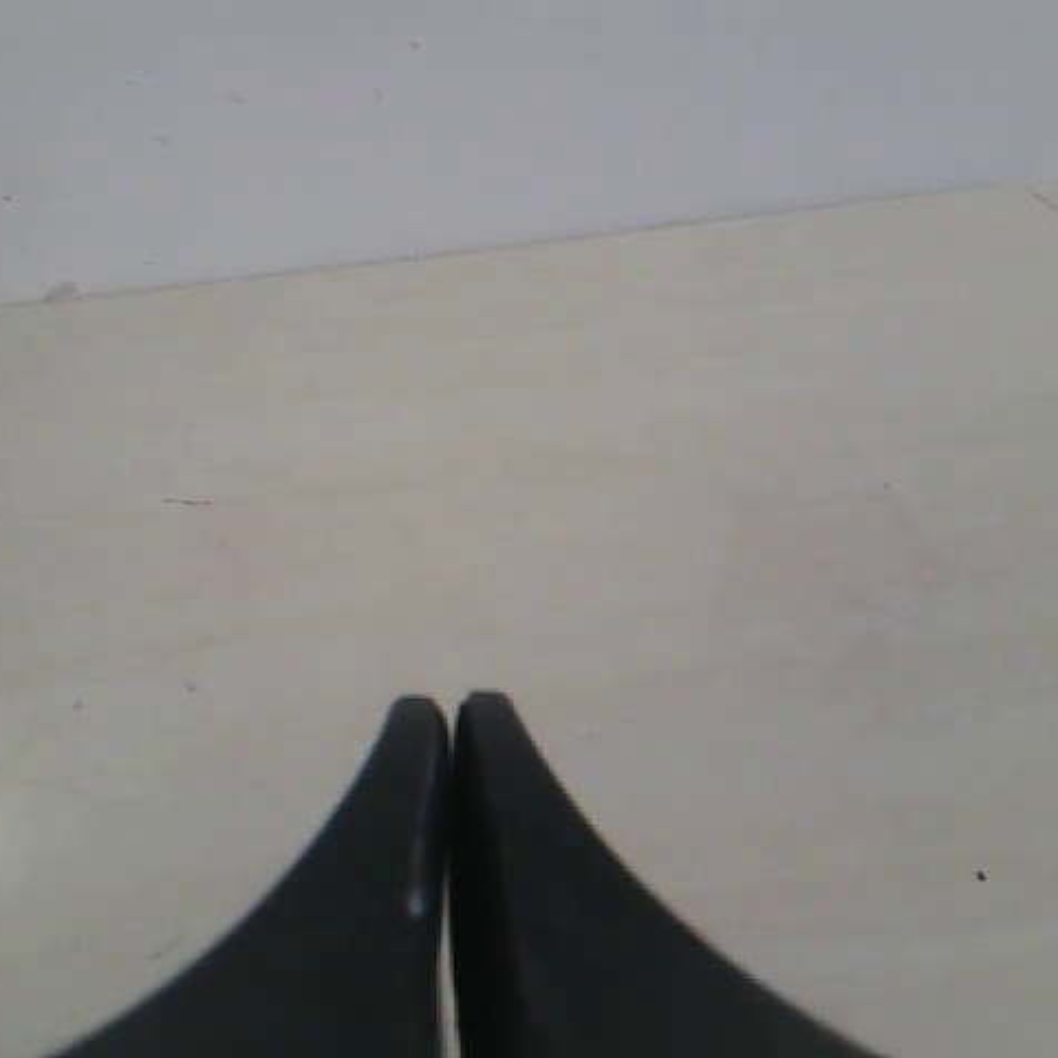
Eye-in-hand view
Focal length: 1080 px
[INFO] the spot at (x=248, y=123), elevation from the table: 94 millimetres.
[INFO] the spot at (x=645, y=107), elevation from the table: 76 millimetres.
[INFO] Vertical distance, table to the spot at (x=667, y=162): 42 millimetres.
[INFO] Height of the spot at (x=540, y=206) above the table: 24 millimetres.
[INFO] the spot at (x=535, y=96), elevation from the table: 90 millimetres.
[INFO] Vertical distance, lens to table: 268 millimetres.
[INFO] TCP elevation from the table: 174 millimetres.
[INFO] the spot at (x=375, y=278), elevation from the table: 0 millimetres.
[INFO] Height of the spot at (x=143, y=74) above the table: 126 millimetres.
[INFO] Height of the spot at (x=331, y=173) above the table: 60 millimetres.
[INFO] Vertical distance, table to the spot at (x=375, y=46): 127 millimetres.
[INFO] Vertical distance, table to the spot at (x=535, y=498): 0 millimetres.
